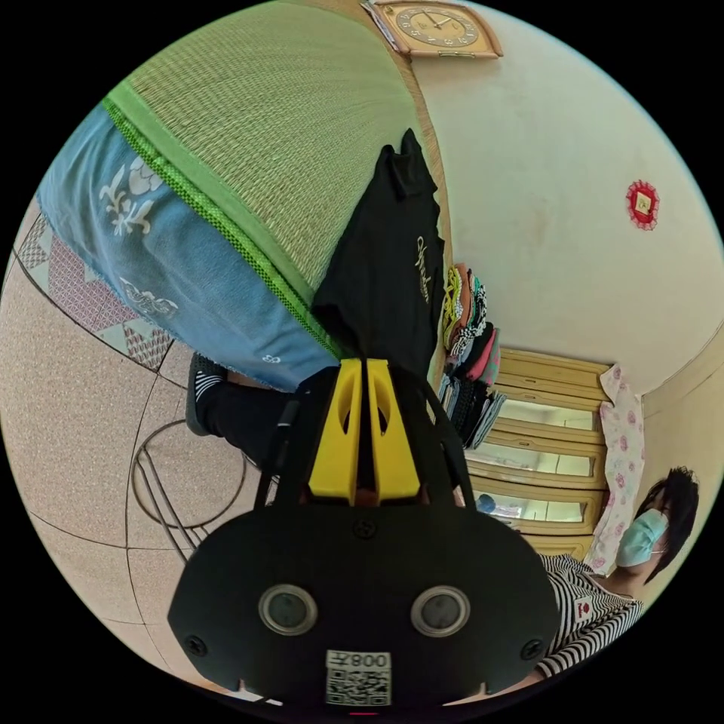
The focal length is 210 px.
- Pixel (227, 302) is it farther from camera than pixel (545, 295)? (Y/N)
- N
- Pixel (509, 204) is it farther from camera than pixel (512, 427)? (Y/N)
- N
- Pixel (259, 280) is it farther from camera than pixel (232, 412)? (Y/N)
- N
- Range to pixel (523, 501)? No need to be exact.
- 116 cm
